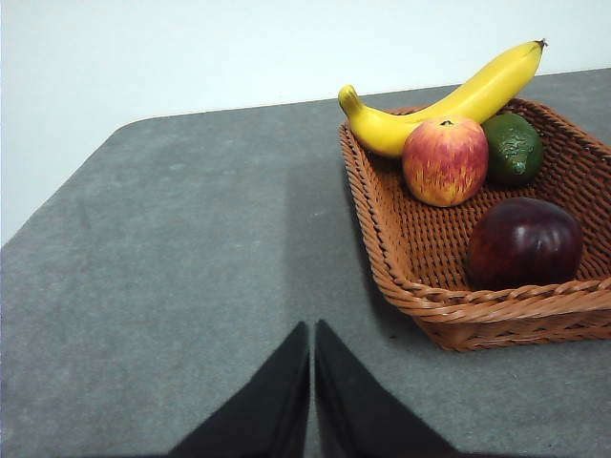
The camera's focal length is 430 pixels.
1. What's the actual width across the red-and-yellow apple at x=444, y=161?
Roughly 0.067 meters.
